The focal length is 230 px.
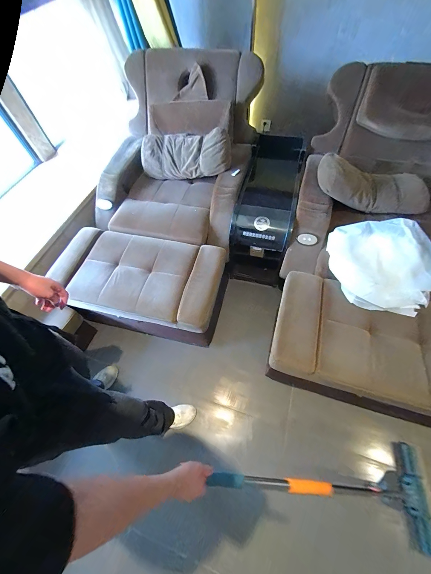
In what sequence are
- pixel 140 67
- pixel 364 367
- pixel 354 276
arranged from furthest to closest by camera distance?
pixel 140 67 > pixel 354 276 > pixel 364 367

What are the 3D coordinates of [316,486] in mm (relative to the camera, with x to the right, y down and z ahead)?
(320, 629, 740)

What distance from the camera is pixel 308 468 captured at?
1086mm

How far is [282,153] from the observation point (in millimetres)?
1565

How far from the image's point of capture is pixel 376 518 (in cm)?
121.9

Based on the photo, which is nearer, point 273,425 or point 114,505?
point 114,505

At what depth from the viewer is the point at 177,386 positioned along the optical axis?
141.4 centimetres

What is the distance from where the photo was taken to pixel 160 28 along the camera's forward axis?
1348 mm

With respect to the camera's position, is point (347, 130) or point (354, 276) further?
point (347, 130)

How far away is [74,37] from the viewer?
5.523 feet

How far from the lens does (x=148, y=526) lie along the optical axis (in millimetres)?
1062

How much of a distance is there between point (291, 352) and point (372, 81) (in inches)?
59.32

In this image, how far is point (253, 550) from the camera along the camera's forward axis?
43.88 inches

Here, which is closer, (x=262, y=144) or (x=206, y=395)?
(x=206, y=395)

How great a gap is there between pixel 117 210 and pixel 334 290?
134.4 cm

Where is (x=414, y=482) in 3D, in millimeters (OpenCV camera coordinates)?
(845, 832, 997)

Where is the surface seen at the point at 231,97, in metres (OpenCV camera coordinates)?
(0.096, -1.119, 1.383)

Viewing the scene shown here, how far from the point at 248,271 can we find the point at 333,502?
141.7cm

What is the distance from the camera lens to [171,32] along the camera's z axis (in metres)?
1.349

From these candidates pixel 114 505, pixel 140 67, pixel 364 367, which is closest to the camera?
pixel 114 505

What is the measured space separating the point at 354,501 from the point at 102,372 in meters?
1.571

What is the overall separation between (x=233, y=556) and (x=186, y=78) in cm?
253.7

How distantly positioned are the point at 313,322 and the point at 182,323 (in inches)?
23.00
